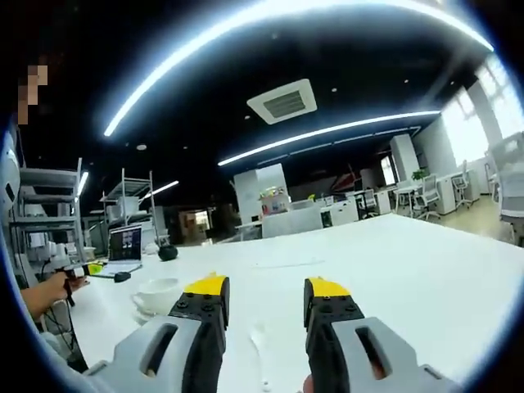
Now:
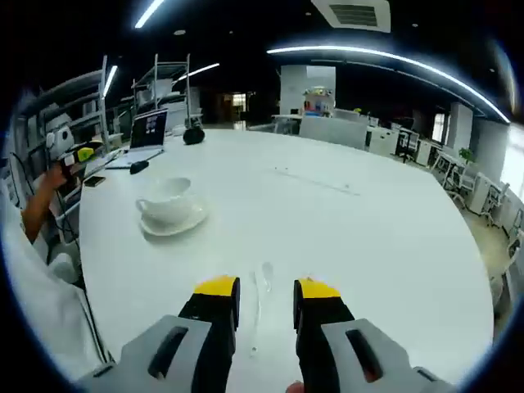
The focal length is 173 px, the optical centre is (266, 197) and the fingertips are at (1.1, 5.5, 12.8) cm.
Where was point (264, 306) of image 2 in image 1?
[264, 354]
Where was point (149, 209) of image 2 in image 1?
[146, 300]
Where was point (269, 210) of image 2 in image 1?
[251, 292]
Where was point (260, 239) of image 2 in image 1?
[248, 312]
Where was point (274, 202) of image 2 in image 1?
[253, 287]
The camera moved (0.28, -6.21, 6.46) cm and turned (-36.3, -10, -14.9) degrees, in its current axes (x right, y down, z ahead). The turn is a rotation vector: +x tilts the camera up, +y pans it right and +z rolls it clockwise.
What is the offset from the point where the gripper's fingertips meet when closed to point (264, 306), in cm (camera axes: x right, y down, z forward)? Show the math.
In image 1: (264, 354)
Lens distortion: too large to triangulate
Estimated depth ~ 17.7 cm
Right of the camera ~ -0.2 cm
Down from the camera ~ 13.1 cm
From the fingertips = (right, down, depth) - fingertips = (-0.2, 13.1, 17.7) - (1.1, 5.5, 12.8) = (-1.3, 7.6, 4.9) cm
Is that point where the fingertips would close? no
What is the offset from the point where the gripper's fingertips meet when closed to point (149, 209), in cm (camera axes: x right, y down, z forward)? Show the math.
In image 1: (146, 300)
Lens distortion: too large to triangulate
Estimated depth ~ 25.8 cm
Right of the camera ~ -20.8 cm
Down from the camera ~ 2.1 cm
From the fingertips = (right, down, depth) - fingertips = (-20.8, 2.1, 25.8) - (1.1, 5.5, 12.8) = (-21.9, -3.4, 13.0) cm
Is that point where the fingertips would close? no
